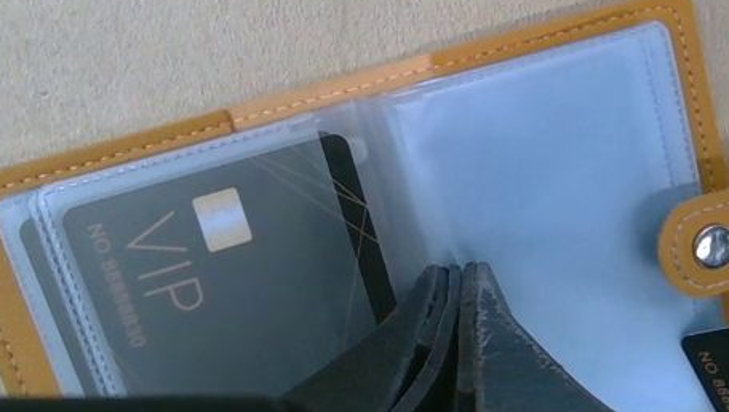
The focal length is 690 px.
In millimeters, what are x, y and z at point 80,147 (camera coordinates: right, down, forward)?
(-56, -12, 152)

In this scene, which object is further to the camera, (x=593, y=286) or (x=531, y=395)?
(x=593, y=286)

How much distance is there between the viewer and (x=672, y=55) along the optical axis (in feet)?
0.468

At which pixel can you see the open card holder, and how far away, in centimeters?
(576, 95), 14.4 centimeters

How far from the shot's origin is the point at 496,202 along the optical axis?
14.8 centimetres

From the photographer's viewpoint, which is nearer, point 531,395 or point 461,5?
point 531,395

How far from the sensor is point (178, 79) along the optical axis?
0.488 feet

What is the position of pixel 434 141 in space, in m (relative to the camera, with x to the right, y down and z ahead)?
(0.015, -0.014, 0.146)

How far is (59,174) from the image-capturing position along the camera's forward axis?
0.153 m

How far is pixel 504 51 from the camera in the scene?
0.475ft

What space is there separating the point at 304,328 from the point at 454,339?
6.3 centimetres

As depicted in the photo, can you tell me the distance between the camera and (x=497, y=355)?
0.091m

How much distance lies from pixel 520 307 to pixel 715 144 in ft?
0.193

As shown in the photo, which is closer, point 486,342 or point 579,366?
point 486,342

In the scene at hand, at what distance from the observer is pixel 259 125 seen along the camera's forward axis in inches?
5.87

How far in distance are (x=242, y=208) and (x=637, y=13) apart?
9.5 centimetres

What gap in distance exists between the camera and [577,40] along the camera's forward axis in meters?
0.143

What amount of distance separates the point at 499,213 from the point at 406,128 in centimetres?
2.7
